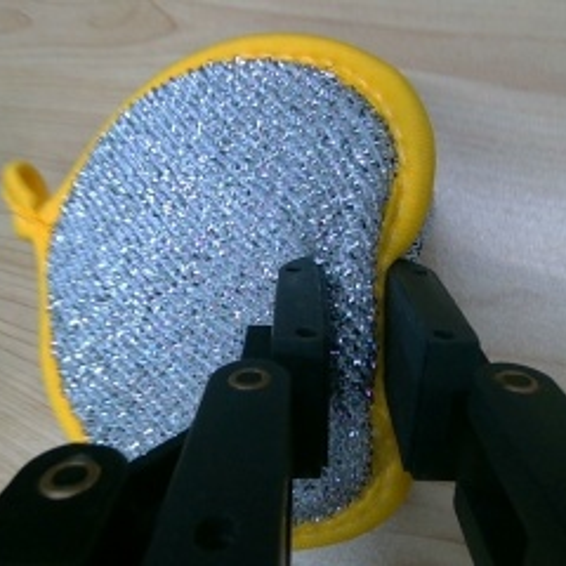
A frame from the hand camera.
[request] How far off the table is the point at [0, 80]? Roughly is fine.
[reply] around 0 centimeters
